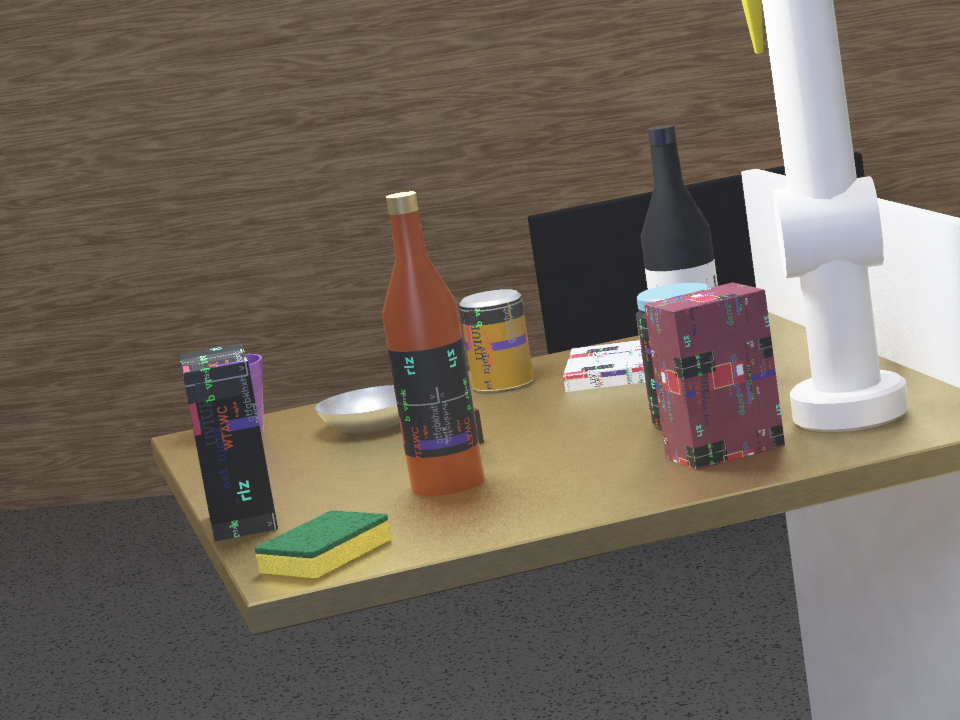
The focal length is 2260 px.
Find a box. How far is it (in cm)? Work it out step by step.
Position in the image: (228, 441)
Edges: (212, 349), (246, 534)
Apparent span = sqrt((246 - 212)**2 + (534 - 349)**2) = 188 px
True span ~ 18.7 cm
Distance from the camera = focal length * true span / apparent span = 2260 * 18.7 / 188 = 224.8 cm
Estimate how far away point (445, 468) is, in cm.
226.0
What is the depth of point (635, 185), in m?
5.690
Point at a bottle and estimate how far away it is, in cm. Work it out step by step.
Position in the image: (428, 364)
Edges: (400, 193), (449, 493)
Apparent span = sqrt((449 - 400)**2 + (493 - 193)**2) = 304 px
True span ~ 30.4 cm
Distance from the camera = focal length * true span / apparent span = 2260 * 30.4 / 304 = 226.0 cm
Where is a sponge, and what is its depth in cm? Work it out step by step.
Position in the image: (323, 544)
Edges: (263, 574), (383, 514)
Apparent span = sqrt((383 - 263)**2 + (574 - 514)**2) = 134 px
True span ~ 12.7 cm
Distance from the camera = focal length * true span / apparent span = 2260 * 12.7 / 134 = 214.2 cm
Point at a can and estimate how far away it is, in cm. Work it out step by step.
Position in the image: (496, 341)
Edges: (488, 291), (504, 391)
Apparent span = sqrt((504 - 488)**2 + (391 - 291)**2) = 101 px
True span ~ 12.1 cm
Distance from the camera = focal length * true span / apparent span = 2260 * 12.1 / 101 = 270.8 cm
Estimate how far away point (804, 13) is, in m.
2.227
